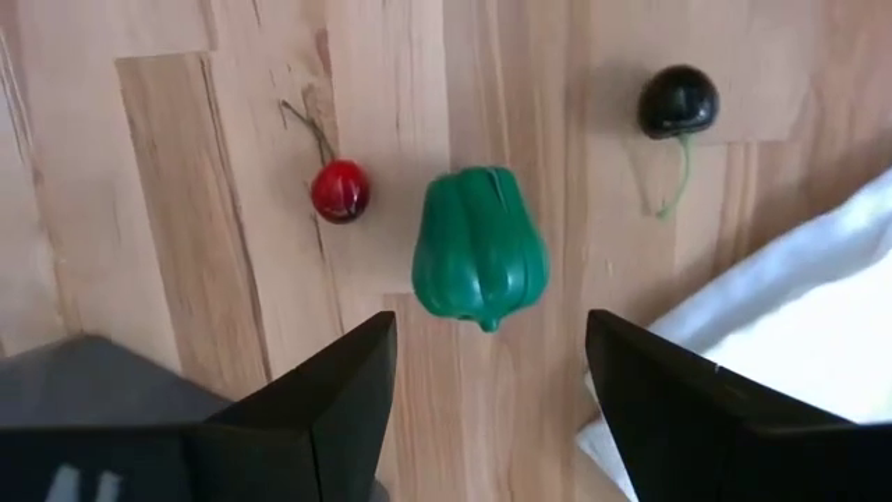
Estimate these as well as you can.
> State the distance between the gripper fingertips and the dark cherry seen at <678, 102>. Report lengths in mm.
102
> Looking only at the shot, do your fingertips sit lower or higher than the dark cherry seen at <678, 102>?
Lower.
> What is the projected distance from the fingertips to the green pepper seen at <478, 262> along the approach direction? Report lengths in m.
0.037
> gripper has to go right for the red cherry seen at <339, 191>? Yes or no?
No.
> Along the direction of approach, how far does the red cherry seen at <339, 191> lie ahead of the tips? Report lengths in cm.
6.9
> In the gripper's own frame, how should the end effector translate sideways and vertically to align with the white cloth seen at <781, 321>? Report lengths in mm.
111 right, 27 down
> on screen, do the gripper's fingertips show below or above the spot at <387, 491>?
Above.
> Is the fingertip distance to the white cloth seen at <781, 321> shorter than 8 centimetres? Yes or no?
No.
